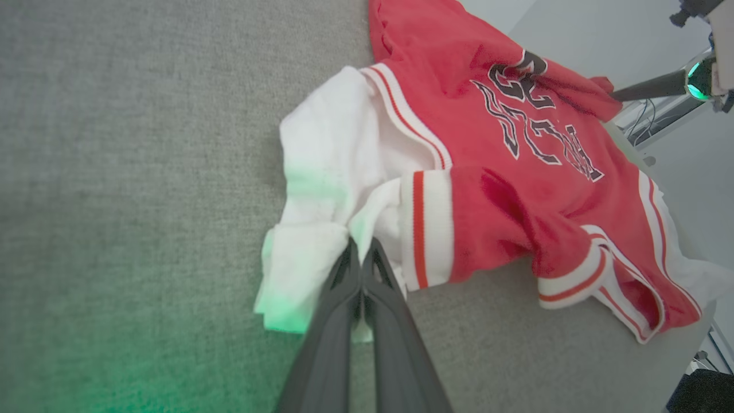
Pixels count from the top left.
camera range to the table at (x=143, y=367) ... 8 centimetres
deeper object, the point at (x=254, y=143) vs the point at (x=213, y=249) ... the point at (x=254, y=143)
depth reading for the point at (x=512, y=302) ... 15 centimetres
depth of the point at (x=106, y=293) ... 8 centimetres
